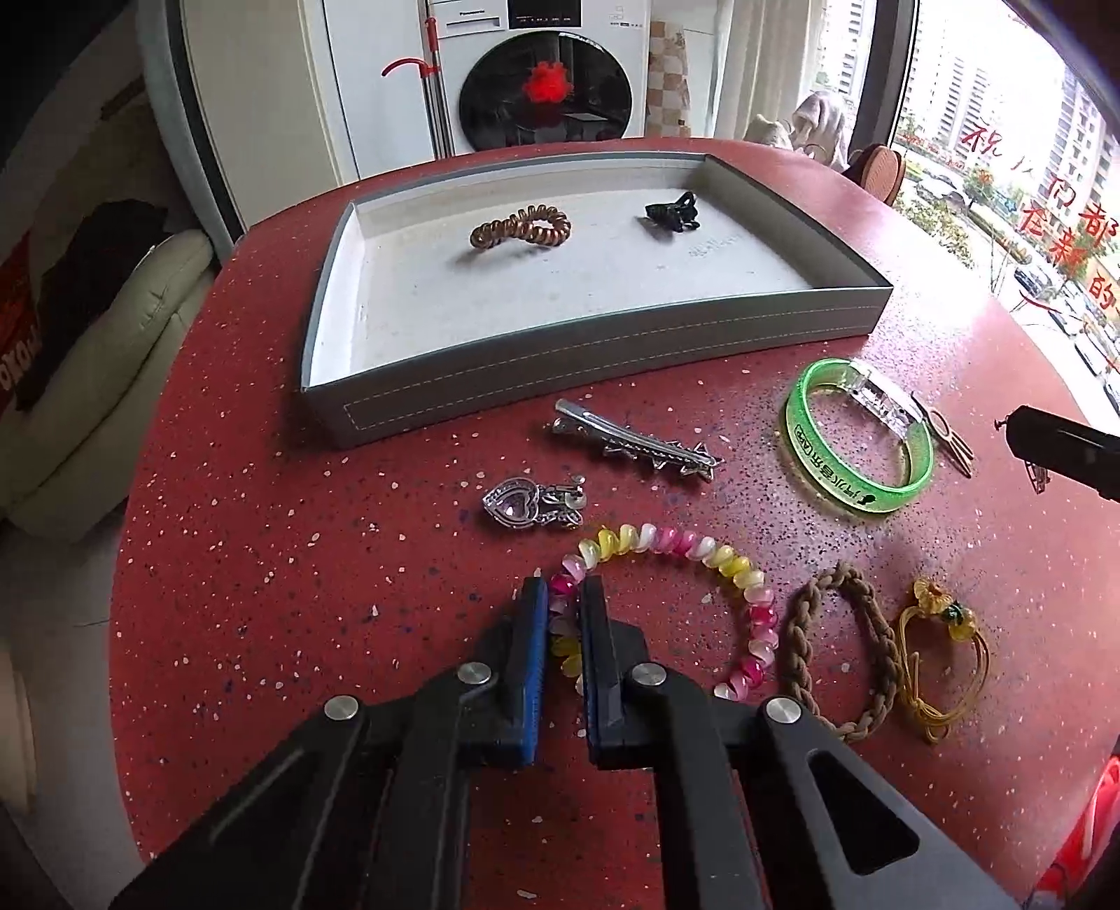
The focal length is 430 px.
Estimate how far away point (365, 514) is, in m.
0.15
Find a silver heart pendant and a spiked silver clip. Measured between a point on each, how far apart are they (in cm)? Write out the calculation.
Silver heart pendant: pixel (521, 505), depth ≈ 14.2 cm
Spiked silver clip: pixel (633, 448), depth ≈ 15.1 cm
Offset in the image plane ≈ 4.3 cm
Depth offset = 15.1 - 14.2 = 0.9 cm
Distance = √(offset in the image plane² + depth offset²) = √(4.3² + 0.9²) = 4.4 cm
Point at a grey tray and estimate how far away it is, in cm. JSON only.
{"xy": [601, 353], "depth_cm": 16.1}
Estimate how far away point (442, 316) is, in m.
0.20
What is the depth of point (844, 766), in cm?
4.8
